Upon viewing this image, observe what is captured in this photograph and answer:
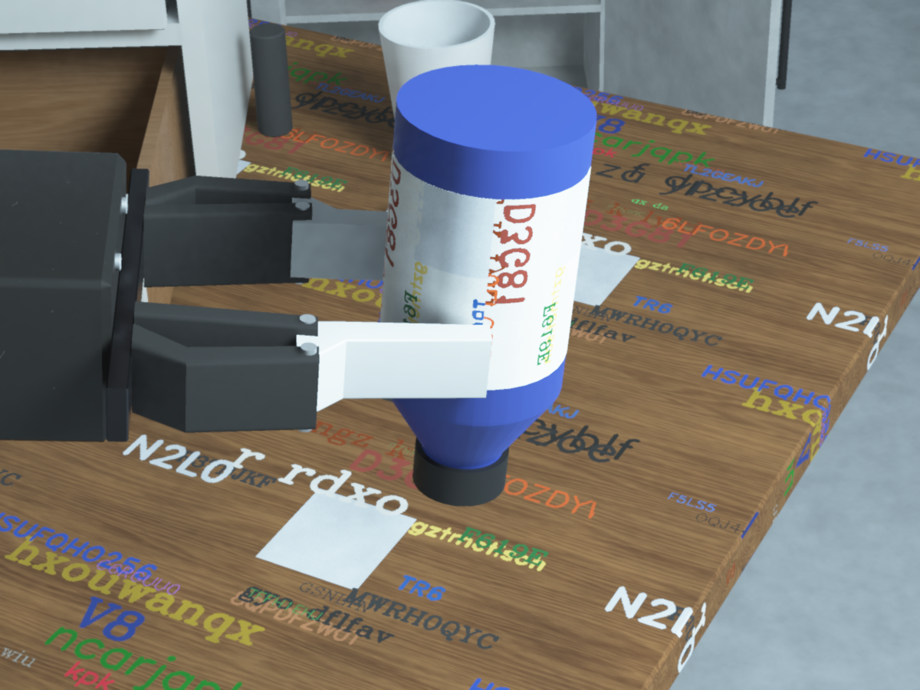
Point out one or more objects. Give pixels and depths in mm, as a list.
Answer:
- cylinder [271, 80]: 1430 mm

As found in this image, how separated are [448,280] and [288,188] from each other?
87mm

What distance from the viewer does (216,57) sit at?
131.6cm

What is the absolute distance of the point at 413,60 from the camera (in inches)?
52.77

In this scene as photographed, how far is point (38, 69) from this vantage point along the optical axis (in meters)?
1.324

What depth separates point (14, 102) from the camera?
1.337 metres

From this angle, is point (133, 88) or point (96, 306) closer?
point (96, 306)

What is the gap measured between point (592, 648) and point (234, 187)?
43.9 cm

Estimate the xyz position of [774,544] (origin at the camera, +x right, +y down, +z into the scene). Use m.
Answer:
(0.375, 0.238, 2.379)

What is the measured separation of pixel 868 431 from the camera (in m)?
2.562

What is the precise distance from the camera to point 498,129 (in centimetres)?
55.9

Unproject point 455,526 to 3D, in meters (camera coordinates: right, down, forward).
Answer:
(-0.002, 0.098, 1.079)

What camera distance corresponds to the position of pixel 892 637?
7.348 ft

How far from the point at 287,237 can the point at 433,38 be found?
80.5 cm

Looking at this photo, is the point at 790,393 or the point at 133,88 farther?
the point at 133,88

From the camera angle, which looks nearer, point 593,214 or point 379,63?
point 593,214

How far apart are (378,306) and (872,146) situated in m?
2.078

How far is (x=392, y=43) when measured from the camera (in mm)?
1343
